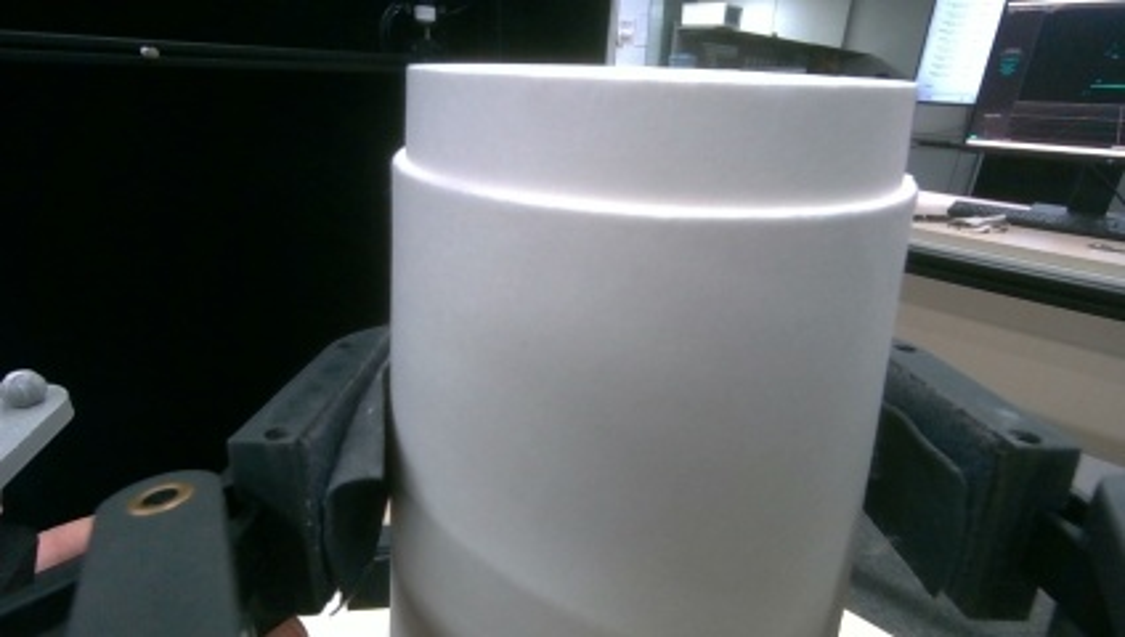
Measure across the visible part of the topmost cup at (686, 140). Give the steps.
Physical size ≈ 5.3 cm
Endpoints: (405, 128), (906, 151)
Size in pixels = √((906 - 405)² + (151 - 128)²) = 502 px
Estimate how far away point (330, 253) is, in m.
1.18
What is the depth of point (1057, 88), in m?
1.33
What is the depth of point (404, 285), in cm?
6.7
